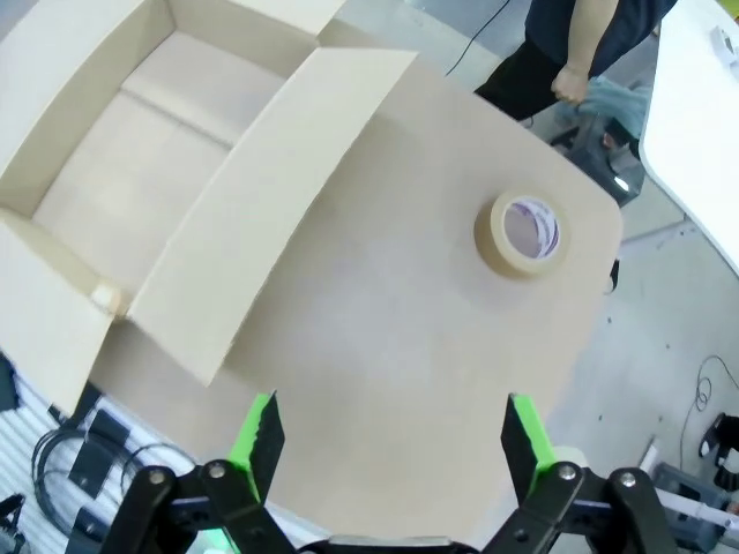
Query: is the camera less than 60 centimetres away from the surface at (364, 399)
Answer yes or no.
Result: yes
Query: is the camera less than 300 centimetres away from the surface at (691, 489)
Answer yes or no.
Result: yes
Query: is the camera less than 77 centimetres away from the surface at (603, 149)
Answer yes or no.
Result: no
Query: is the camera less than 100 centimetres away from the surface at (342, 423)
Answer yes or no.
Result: yes
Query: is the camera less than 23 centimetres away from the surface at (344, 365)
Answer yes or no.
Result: no
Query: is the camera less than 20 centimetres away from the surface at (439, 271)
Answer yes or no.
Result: no
